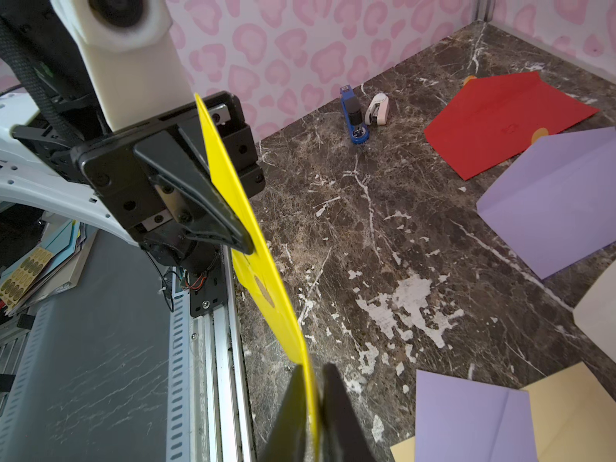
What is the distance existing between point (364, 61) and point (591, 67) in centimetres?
42.4

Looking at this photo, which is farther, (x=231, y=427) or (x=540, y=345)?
(x=231, y=427)

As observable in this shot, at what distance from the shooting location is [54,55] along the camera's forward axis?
0.526 ft

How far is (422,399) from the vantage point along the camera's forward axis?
11.64 inches

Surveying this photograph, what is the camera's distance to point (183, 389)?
0.404m

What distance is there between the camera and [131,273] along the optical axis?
1.867 feet

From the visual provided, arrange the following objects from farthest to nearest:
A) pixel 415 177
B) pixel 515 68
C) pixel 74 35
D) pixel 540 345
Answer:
pixel 515 68 > pixel 415 177 > pixel 540 345 > pixel 74 35

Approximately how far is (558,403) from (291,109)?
0.690 m

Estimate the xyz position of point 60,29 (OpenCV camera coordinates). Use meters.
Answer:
(-0.149, -0.113, 0.158)

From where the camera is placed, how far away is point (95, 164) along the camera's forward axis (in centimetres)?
13.6

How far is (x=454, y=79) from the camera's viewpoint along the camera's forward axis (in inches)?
20.81

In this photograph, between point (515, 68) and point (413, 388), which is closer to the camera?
point (413, 388)

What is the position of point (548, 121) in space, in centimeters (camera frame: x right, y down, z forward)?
(38.8, -16.4, 41.0)

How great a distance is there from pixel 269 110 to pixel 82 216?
1.503 ft

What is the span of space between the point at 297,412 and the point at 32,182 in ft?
1.481

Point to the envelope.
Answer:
(265,288)

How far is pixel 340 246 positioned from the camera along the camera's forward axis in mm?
433

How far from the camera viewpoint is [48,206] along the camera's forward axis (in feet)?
1.150
